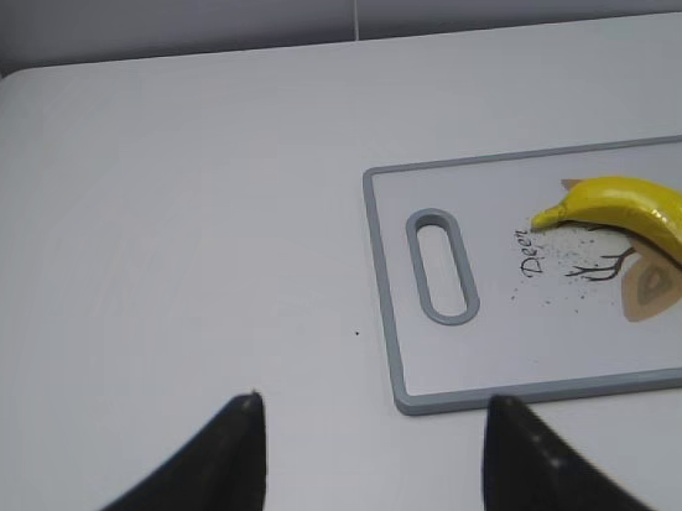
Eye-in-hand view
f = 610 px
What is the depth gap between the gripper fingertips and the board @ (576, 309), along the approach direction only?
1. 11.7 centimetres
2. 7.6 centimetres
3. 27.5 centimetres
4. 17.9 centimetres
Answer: 3
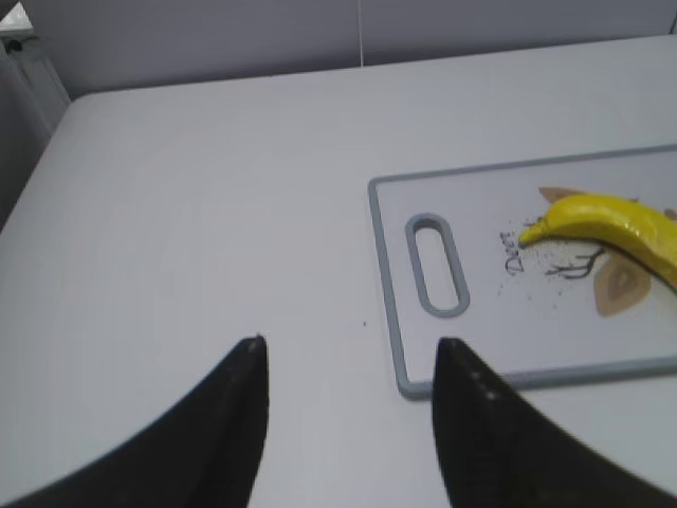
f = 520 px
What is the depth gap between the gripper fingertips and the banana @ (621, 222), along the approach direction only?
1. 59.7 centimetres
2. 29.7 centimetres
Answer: 2
